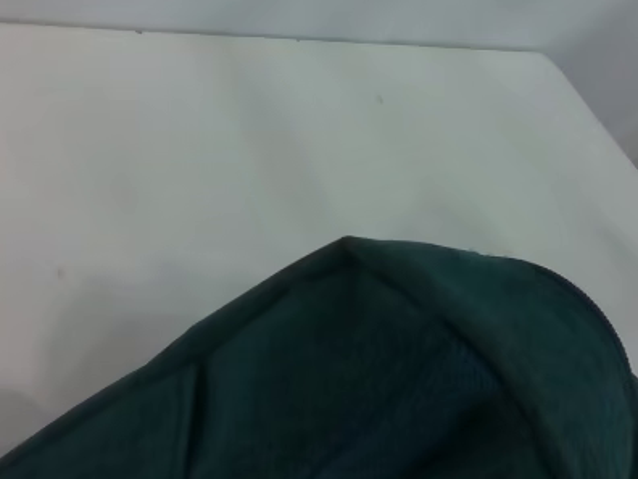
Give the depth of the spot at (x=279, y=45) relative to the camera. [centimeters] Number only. 59.0
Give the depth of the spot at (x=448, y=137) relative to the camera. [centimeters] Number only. 67.3
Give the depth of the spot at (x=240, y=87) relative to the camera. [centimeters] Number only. 53.9
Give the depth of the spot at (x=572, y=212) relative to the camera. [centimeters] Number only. 73.6
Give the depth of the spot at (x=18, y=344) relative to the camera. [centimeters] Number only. 34.9
